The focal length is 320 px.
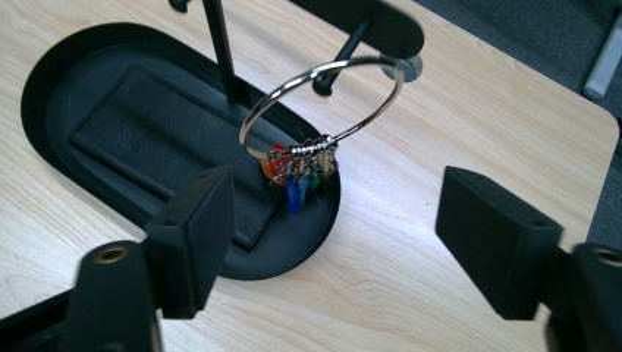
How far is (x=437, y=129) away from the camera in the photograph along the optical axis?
0.335m

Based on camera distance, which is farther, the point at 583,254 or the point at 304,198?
the point at 304,198

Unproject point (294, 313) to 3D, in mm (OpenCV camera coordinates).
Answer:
(-14, 118, 273)

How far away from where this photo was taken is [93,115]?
282 millimetres

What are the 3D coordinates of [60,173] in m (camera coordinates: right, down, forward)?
(-0.224, -0.002, 0.284)

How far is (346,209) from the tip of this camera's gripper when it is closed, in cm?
19.3

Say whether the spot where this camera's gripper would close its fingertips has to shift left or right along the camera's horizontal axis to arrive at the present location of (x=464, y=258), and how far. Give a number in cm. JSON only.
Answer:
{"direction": "right", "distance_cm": 3.5}

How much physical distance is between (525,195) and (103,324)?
0.374 m

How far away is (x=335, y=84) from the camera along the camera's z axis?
33.7 cm

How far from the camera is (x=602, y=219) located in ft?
3.316

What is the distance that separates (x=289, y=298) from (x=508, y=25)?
132.3cm

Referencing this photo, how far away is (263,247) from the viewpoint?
0.283 m

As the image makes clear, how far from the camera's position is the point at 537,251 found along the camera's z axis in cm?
6.9

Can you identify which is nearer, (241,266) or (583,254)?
(583,254)

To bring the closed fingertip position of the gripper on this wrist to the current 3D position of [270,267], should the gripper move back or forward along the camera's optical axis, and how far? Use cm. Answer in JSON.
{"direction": "forward", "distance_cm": 16.7}

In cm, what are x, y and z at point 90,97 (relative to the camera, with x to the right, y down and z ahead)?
(-21.2, -7.5, 30.5)

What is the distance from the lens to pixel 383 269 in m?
0.291

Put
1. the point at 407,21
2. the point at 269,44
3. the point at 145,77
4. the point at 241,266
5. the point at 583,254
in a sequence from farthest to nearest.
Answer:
the point at 269,44
the point at 145,77
the point at 241,266
the point at 407,21
the point at 583,254

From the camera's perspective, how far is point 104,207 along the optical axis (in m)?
0.280

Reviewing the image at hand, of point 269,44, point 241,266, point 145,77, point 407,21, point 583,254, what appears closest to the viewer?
point 583,254

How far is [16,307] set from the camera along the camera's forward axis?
25.4cm

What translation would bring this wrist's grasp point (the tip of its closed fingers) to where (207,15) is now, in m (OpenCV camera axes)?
(-0.077, -0.114, 0.099)

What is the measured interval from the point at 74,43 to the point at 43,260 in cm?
19.6

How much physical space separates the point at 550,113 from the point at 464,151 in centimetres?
12.1

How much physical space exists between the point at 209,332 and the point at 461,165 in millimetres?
285

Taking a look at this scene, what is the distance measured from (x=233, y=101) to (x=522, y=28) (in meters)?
1.292

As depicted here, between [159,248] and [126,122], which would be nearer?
[159,248]
